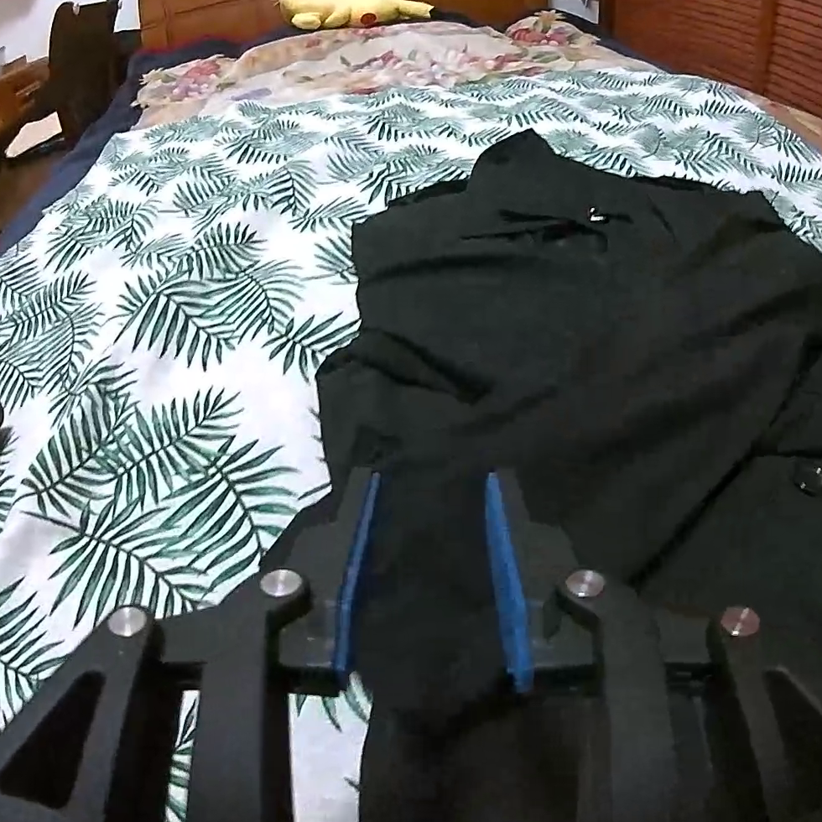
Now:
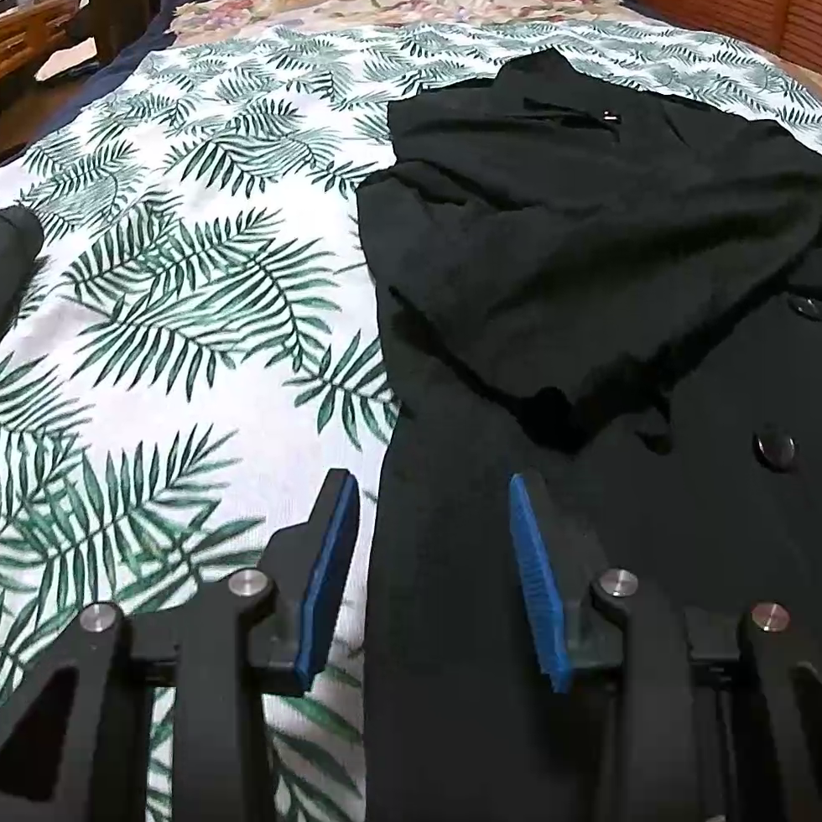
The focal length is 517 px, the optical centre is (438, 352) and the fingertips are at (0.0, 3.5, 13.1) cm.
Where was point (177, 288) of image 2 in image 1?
[140, 497]
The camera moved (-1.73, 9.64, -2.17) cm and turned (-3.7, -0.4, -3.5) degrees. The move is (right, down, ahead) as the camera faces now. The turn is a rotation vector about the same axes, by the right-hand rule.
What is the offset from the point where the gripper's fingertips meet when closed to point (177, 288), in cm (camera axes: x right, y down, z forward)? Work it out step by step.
In image 1: (140, 497)
Lens distortion: too large to triangulate
Depth ≈ 28.4 cm
Right of the camera ≈ -15.8 cm
Down from the camera ≈ -3.9 cm
Offset = (right, down, depth) - fingertips = (-15.8, -3.9, 28.4) - (0.0, 3.5, 13.1) = (-15.8, -7.4, 15.3) cm
If I closed now, would that point be between the fingertips? no
